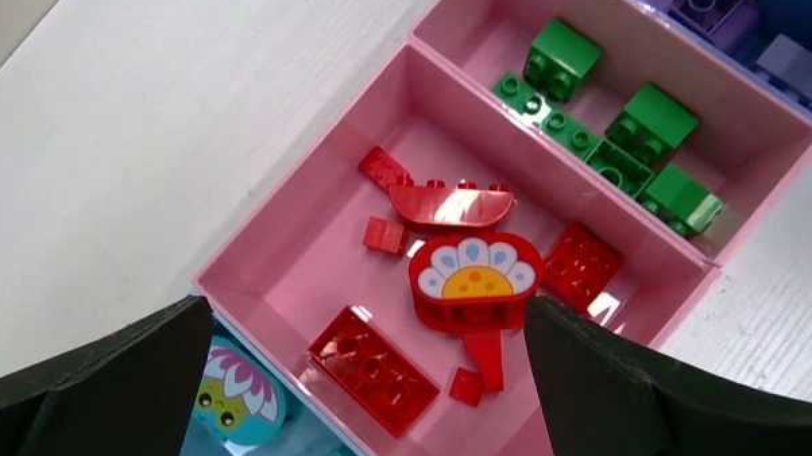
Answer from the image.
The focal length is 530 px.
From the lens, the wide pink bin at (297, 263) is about 30.2 cm away.
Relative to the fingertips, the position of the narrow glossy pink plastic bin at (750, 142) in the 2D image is higher.
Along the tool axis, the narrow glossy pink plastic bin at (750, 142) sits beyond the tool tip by 11.1 cm.
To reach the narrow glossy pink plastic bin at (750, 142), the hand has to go right.
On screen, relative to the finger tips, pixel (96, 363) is lower.
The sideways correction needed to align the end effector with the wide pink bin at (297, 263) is 4.3 cm left.
